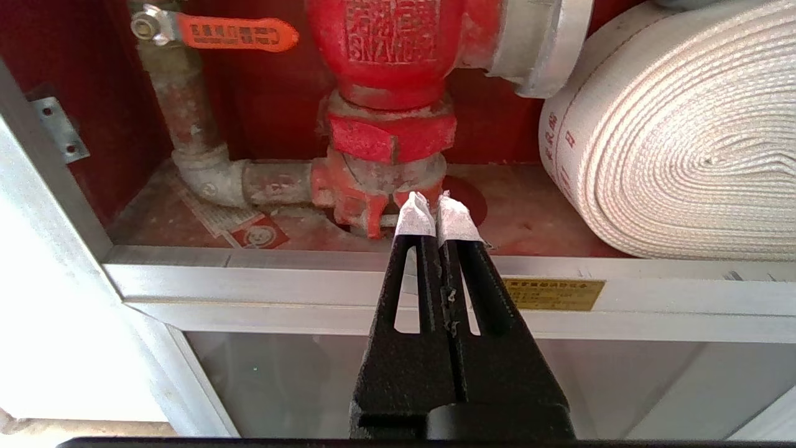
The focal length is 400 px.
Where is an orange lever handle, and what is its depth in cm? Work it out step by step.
Pixel: (216, 33)
Opposite edges: (179, 30), (299, 36)
Apparent size = sqrt((299 - 179)^2 + (36 - 30)^2) = 120 px
Physical size ≈ 6.9 cm
Depth = focal length * physical size / apparent size = 400 * 6.9 / 120 = 23.0 cm
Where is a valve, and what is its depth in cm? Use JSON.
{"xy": [158, 25], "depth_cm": 23.5}
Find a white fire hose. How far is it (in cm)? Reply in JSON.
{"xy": [667, 126], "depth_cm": 24.8}
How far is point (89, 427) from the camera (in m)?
0.947
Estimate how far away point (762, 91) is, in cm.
23.2
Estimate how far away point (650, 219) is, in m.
0.286
